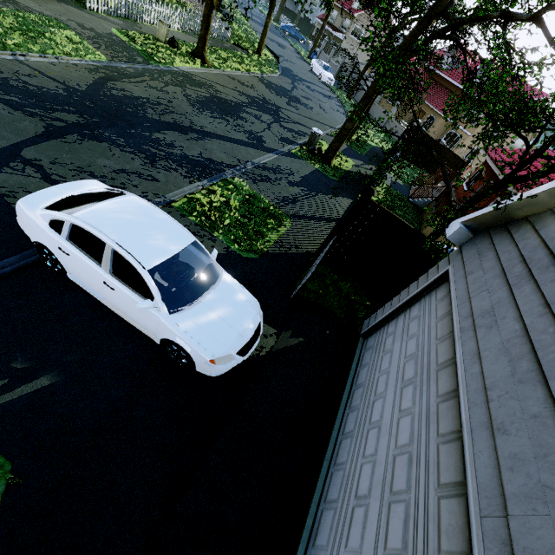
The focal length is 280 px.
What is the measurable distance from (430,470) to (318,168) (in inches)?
520

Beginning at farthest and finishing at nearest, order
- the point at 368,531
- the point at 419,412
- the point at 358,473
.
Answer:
the point at 358,473 > the point at 419,412 > the point at 368,531

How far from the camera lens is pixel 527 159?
5535 mm

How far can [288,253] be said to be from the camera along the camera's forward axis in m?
8.23

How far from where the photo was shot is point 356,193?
1379 centimetres

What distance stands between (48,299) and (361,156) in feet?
61.3

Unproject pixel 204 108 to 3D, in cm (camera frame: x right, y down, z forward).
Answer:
(-324, -746, 1228)

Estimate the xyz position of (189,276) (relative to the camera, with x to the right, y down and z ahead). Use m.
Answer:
(-1.73, -0.03, 5.46)

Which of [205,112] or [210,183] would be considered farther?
[205,112]

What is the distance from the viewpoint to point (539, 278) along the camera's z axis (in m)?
3.00

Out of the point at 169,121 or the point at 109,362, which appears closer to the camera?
the point at 109,362

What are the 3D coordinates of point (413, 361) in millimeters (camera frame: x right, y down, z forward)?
(2073, 1278, 4238)

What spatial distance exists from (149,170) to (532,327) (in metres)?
8.85

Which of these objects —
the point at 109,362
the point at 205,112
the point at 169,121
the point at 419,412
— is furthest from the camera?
the point at 205,112

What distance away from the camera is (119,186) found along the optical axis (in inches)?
277

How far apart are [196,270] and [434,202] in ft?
50.3

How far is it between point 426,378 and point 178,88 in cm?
1466

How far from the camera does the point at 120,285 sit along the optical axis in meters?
4.28

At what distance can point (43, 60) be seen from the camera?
9109 mm

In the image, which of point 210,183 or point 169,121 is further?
point 169,121

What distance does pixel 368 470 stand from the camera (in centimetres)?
351

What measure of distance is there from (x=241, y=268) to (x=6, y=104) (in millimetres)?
7307

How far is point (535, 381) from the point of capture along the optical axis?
233 centimetres
